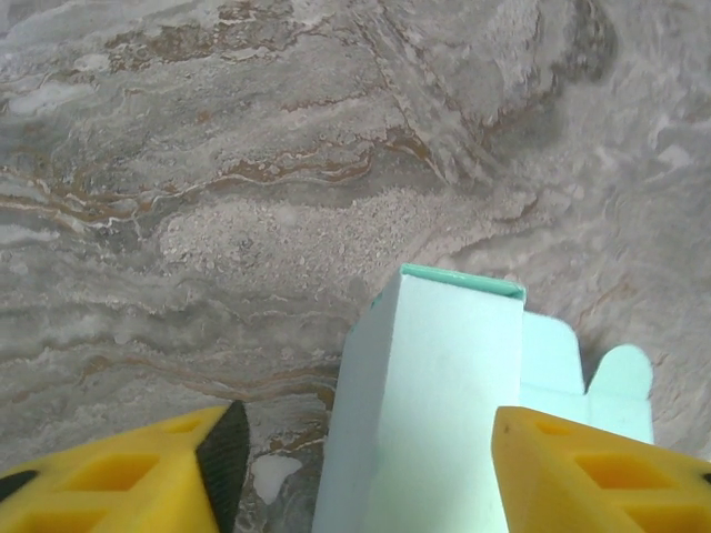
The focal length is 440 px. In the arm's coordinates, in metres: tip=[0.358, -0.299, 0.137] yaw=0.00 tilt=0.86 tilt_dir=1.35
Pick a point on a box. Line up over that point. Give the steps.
Box: pixel (444, 389)
Where the gripper would land: (302, 438)
Offset right in the picture ≈ 0.026 m
Offset up in the picture ≈ 0.012 m
Picture right, in the arm's axes = (cos(yaw), sin(yaw)) = (cos(0.00), sin(0.00)) = (1.000, 0.000)
Picture up, in the arm's axes = (-sin(yaw), cos(yaw)) = (0.000, 1.000)
Move = offset right × picture right + offset up × picture up = 0.026 × (1.000, 0.000) + 0.012 × (0.000, 1.000) = (0.026, 0.012) m
New position = tip + move = (0.358, -0.299) + (0.026, 0.012) = (0.384, -0.287) m
Length of the move = √(0.026² + 0.012²) = 0.029 m
Lined up already (within 0.02 m)? 0.029 ≥ 0.02, so no
